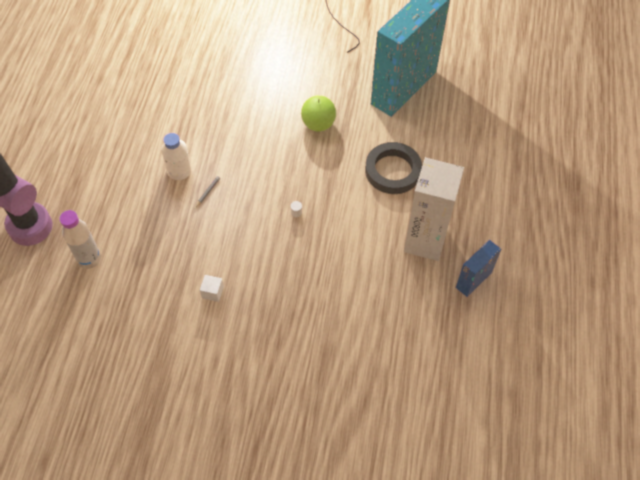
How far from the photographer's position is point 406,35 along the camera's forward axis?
4.841ft

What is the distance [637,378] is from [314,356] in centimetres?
56.0

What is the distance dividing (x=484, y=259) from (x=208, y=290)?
0.49 m

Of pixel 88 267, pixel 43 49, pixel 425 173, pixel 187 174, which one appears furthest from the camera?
pixel 43 49

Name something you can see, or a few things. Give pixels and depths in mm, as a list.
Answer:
- box [432, 208]: 1329 mm
- cube [211, 288]: 1398 mm

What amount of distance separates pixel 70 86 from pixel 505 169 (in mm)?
939

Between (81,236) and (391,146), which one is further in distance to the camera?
(391,146)

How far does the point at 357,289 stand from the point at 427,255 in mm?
148

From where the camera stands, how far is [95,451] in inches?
50.33

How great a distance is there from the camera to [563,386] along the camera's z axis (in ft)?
4.40

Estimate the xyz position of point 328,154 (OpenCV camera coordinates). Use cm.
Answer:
(1.7, -17.5, 159.4)

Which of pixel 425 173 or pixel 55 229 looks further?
pixel 55 229

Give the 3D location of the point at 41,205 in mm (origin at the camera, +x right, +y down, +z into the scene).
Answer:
(-531, -66, 1487)

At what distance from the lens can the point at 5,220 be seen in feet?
4.81

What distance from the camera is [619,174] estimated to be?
1.57m

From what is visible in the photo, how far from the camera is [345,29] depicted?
5.822 ft

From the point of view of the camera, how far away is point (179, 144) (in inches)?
58.76

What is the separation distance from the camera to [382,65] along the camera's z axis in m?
1.54
